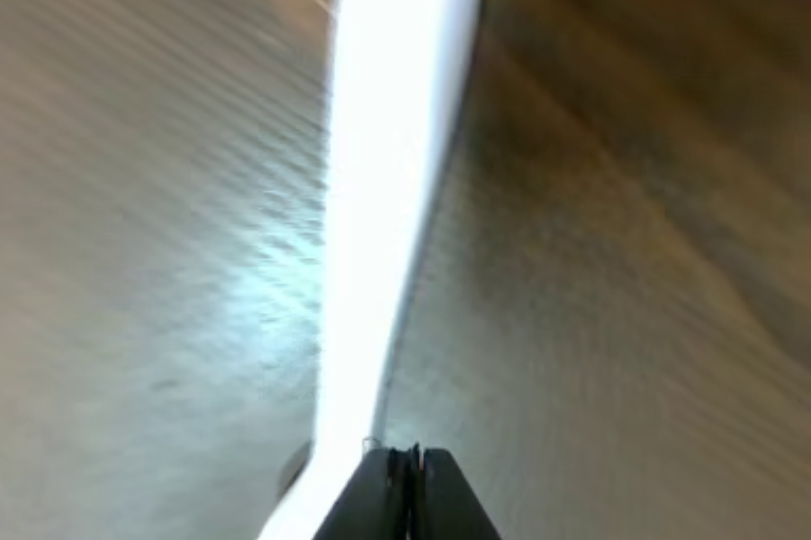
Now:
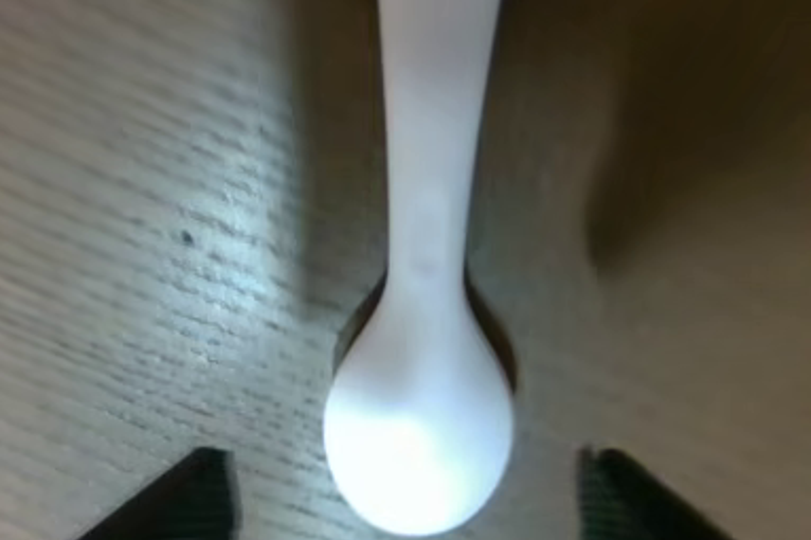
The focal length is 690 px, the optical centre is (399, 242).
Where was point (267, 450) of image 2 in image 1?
out of view
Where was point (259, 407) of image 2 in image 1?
[209, 518]
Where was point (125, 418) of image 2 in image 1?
[106, 508]
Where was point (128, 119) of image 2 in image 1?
[143, 300]
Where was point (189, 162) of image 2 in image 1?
[182, 335]
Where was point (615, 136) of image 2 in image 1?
[492, 369]
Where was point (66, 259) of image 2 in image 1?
[82, 386]
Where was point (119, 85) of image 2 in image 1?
[141, 277]
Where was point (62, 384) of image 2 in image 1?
[63, 474]
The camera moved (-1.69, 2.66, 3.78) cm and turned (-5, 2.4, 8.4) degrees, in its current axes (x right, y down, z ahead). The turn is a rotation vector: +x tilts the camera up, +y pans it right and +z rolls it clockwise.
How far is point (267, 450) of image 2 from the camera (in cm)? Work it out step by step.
In image 1: out of view, so can't triangulate
Depth ≈ 13.2 cm
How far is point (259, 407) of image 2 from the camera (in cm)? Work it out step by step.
In image 1: (209, 518)
Lens distortion: small
With the camera's turn undone = (209, 518) rotated by (5, -2.4, -8.4) degrees = (222, 479)
Parallax in y = 479 − 407 = 72 px
Pixels from centre = 479 − 242 = 237 px
Depth = (focal length × move down − pixels from centre × move ahead) ÷ parallax = (690 × 2.66 − 237 × 3.78) ÷ 72 = (1835.4 − 895.86) ÷ 72 = 939.54 ÷ 72 = 13.0 cm
